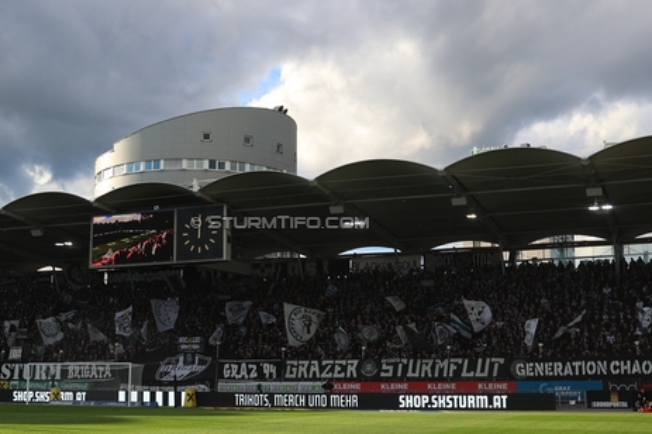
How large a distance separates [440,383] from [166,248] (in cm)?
1601

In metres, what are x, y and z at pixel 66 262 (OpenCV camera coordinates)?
(-19.17, 3.39, 59.51)

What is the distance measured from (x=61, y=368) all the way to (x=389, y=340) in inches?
794

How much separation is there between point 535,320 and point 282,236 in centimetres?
1599

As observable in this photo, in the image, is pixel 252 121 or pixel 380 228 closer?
pixel 380 228

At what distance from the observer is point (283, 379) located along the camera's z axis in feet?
149

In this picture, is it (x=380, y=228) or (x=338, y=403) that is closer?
(x=338, y=403)

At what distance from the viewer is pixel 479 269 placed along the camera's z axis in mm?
50252

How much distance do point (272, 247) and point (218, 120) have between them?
12133 mm

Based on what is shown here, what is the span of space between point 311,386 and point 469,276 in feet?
40.5

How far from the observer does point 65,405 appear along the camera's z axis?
41750mm

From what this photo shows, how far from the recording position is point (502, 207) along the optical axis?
45001 mm

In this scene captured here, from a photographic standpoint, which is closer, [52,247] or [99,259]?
[99,259]

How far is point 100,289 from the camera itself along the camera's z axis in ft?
183

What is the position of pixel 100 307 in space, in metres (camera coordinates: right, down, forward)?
(-15.10, 6.08, 53.99)

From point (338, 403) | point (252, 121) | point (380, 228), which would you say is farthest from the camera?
point (252, 121)

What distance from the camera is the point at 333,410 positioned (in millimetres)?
38480

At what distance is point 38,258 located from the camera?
58.8m

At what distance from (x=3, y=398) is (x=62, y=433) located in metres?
30.4

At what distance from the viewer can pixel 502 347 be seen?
147 ft

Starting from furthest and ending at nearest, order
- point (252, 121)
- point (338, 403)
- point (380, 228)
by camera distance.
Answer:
1. point (252, 121)
2. point (380, 228)
3. point (338, 403)

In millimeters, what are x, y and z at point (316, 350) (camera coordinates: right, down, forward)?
(-625, 7820, 48079)

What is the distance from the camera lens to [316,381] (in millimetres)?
44568
